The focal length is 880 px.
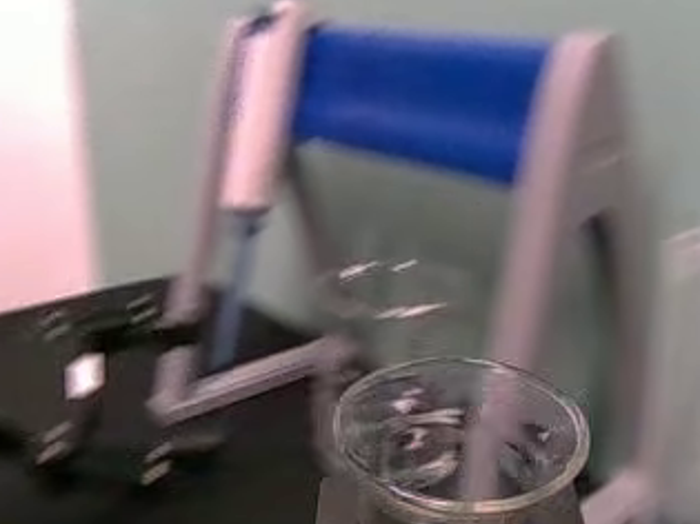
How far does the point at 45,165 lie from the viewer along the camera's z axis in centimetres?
106.7

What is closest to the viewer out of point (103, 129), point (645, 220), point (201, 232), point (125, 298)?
point (645, 220)

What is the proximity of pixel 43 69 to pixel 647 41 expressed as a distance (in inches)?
31.05

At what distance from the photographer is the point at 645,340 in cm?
44.9

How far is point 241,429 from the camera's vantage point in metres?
0.598

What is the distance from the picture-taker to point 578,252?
49.2cm

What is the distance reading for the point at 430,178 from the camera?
0.601m

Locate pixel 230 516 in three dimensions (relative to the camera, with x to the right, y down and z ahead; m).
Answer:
(-0.067, 0.144, 0.506)

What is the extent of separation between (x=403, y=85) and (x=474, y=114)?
0.055 m

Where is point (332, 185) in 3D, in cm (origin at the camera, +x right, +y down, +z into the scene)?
(-1.3, -6.1, 69.3)

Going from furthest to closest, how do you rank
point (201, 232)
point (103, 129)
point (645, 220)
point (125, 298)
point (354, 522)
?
point (103, 129), point (125, 298), point (201, 232), point (645, 220), point (354, 522)

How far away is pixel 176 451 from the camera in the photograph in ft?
1.235

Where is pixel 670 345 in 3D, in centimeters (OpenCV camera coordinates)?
(14.5, 3.8, 38.9)

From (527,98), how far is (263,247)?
43.3 centimetres

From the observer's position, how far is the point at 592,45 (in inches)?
14.44

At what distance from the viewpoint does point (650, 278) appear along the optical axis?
436 mm

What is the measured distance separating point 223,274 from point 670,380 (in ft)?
1.077

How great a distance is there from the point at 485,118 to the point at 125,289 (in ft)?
1.746

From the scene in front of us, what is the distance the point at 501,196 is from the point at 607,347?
0.381 ft

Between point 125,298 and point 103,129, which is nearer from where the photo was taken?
point 125,298

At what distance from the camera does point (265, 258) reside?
2.598 ft

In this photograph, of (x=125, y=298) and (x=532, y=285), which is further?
(x=125, y=298)

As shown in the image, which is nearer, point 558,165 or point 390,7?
point 558,165
